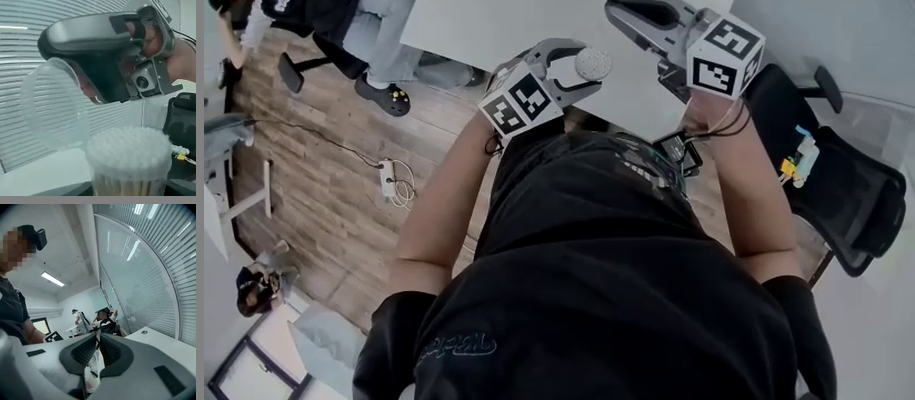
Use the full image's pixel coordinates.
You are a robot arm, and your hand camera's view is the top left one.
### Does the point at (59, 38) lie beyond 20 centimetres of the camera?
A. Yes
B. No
B

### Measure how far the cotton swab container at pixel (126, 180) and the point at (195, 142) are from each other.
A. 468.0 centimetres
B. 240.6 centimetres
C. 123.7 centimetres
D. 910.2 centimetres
C

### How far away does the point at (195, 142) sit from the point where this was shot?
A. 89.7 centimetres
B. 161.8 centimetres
A

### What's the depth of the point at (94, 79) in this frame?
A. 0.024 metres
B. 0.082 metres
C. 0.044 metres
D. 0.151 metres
D

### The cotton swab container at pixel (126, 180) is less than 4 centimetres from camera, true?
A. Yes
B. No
B

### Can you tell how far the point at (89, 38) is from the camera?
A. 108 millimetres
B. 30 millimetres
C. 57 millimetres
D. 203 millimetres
A

